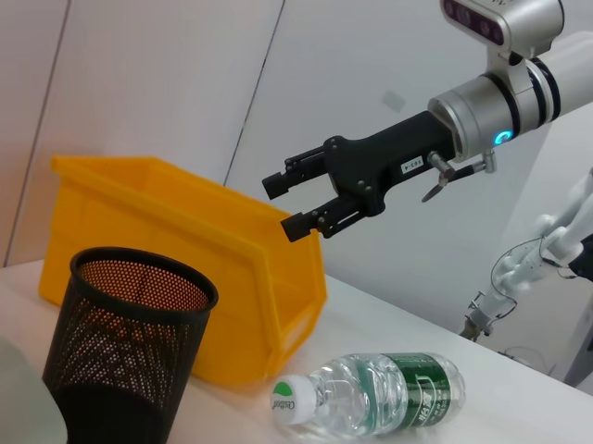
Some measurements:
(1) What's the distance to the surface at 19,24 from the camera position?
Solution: The z-distance from the camera to the surface at 19,24 is 41.9 cm.
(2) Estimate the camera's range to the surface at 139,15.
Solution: The camera sees the surface at 139,15 at a depth of 53.5 cm.
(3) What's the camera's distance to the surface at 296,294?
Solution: From the lens, the surface at 296,294 is about 52.0 cm away.
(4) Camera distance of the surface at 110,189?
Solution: From the look of it, the surface at 110,189 is 42.1 cm from the camera.
